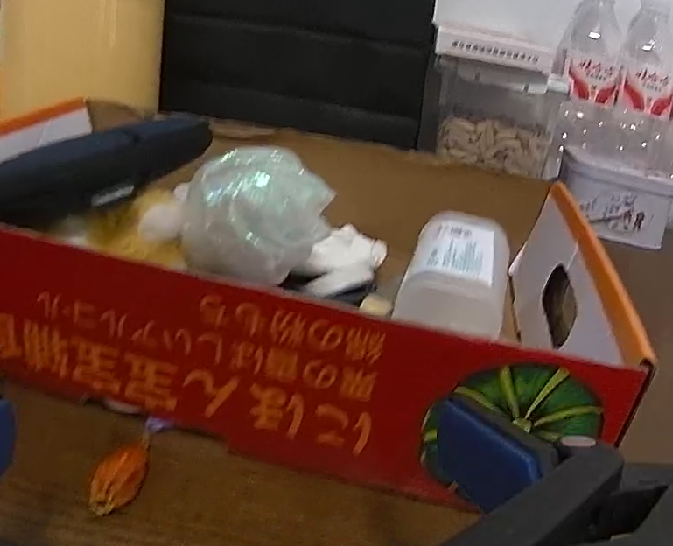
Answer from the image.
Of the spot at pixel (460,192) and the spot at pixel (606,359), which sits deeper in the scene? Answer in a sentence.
It's the spot at pixel (460,192).
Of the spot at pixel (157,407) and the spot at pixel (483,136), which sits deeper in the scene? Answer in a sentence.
It's the spot at pixel (483,136).
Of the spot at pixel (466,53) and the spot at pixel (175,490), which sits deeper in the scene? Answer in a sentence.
It's the spot at pixel (466,53).
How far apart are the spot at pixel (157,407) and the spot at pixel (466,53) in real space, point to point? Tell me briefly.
38.6 centimetres or so.
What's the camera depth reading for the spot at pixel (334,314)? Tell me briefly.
Somewhere near 19.6 centimetres.
